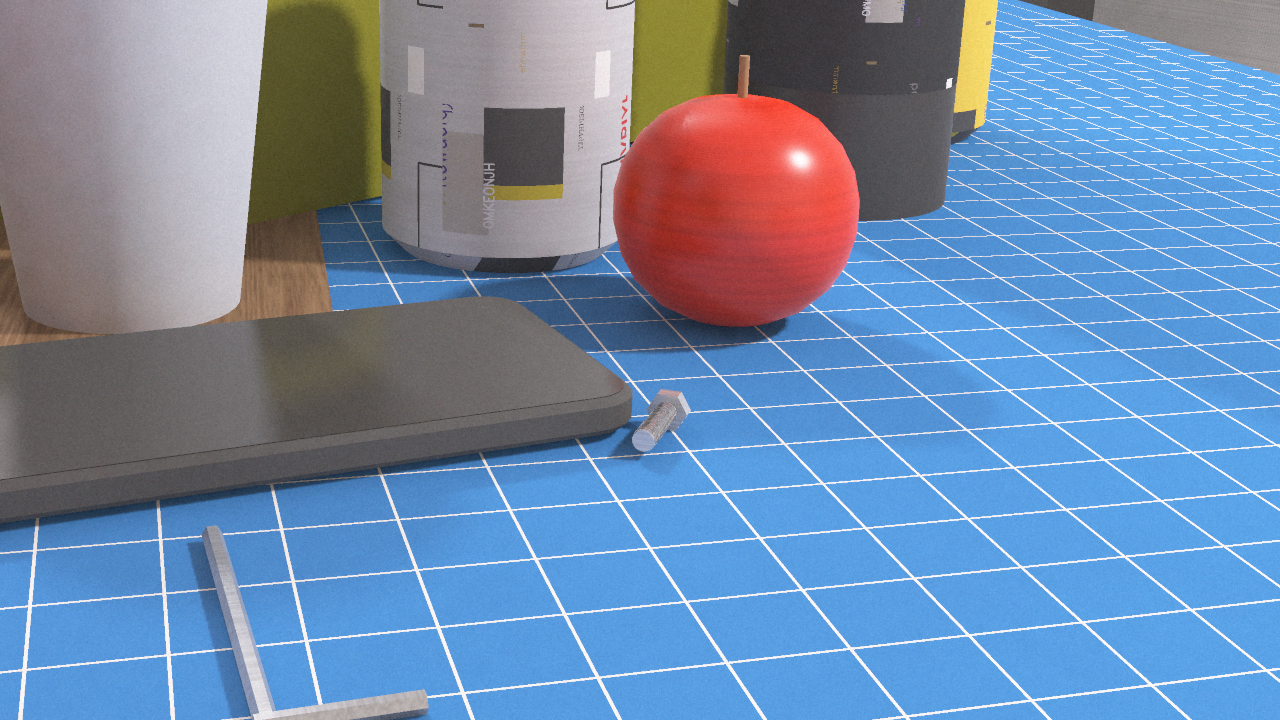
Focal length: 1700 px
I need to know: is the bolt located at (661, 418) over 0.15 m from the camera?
Yes

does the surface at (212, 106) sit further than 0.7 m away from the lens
No

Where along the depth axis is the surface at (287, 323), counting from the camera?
The distance between the camera and the surface at (287, 323) comes out to 0.389 m.

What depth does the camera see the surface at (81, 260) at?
The scene depth at the surface at (81, 260) is 0.394 m.

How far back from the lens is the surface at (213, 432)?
The range from the camera to the surface at (213, 432) is 0.326 m.

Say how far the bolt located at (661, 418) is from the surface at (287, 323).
Measured in 3D, the distance from the bolt located at (661, 418) to the surface at (287, 323) is 0.095 m.

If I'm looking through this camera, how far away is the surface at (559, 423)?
The surface at (559, 423) sits 0.347 m from the camera.

